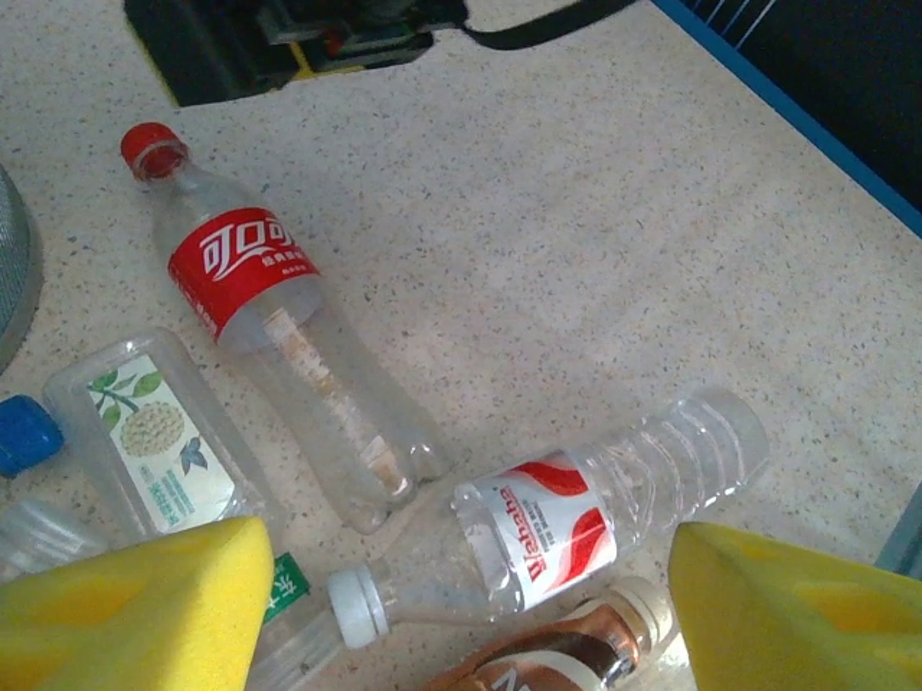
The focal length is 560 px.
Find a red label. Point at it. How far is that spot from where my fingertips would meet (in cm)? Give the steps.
Where the fingertips would meet: at (468, 550), depth ~ 9.3 cm
Red label: at (241, 252), depth ~ 26.0 cm
Forward = object depth - fingertip depth = 26.0 - 9.3 = 16.7 cm
Right of the fingertips ~ -10.4 cm
Down from the fingertips ~ -7.7 cm
Total distance = sqrt(forward**2 + right**2 + down**2) = sqrt(16.7**2 + (-10.4)**2 + (-7.7)**2) = 21.1 cm
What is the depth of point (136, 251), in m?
0.314
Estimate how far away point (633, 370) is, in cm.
35.2
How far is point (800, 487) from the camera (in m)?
0.345
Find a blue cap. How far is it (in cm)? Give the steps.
Location: (30, 435)
Opposite edges: (31, 399), (31, 465)
Apparent size = 465 - 399 = 66 px
Actual size ~ 2.8 cm
Distance = focal length * actual size / apparent size = 560 * 2.8 / 66 = 23.8 cm
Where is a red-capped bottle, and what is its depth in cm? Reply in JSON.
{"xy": [372, 445], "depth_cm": 25.6}
